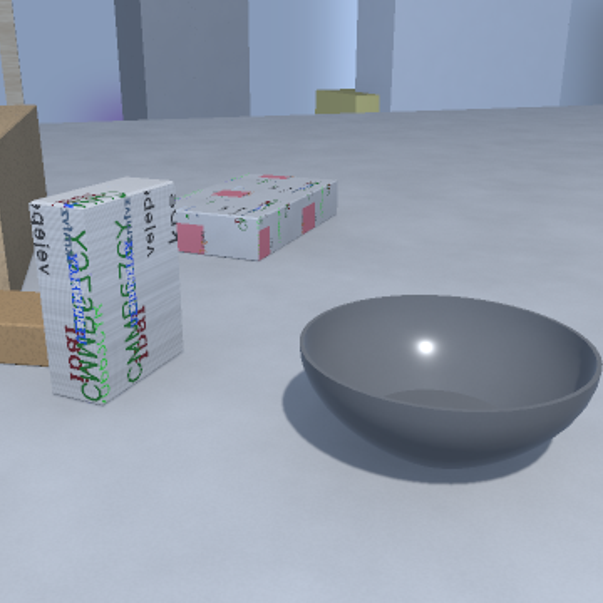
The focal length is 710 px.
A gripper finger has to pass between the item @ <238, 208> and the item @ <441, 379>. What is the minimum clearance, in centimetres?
15 cm
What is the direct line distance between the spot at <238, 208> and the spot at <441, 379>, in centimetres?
20 cm
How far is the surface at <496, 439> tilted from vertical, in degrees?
23°
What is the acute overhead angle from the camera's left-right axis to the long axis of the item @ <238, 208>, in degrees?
68°
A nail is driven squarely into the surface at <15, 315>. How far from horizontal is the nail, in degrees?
89°
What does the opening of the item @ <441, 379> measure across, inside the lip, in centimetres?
8 cm
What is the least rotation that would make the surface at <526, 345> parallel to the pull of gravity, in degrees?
27°
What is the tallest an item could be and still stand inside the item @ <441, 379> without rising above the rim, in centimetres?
3 cm
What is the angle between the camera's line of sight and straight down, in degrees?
70°
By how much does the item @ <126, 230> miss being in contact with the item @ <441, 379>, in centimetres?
6 cm
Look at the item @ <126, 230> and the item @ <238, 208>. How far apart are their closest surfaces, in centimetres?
12 cm
